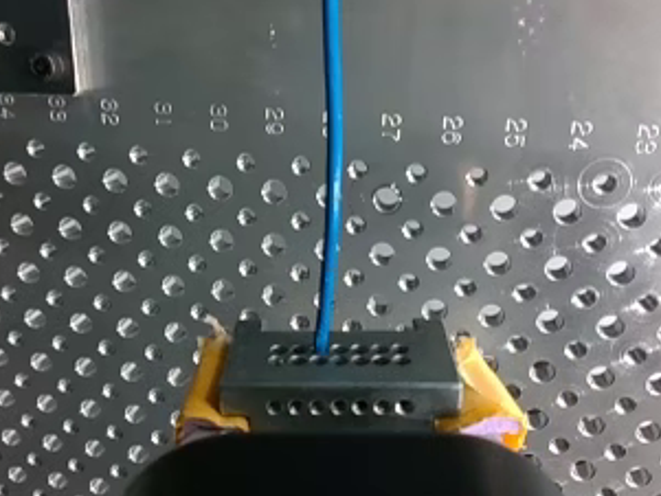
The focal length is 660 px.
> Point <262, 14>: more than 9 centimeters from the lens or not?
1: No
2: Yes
2: Yes
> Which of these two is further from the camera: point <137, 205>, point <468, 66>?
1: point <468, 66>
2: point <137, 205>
2: point <137, 205>
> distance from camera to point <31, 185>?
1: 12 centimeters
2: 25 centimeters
2: 25 centimeters
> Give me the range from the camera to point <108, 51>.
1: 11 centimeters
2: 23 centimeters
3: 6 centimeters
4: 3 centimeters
2: 23 centimeters
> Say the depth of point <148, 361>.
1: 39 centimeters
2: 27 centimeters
2: 27 centimeters
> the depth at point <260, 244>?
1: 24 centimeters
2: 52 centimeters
1: 24 centimeters
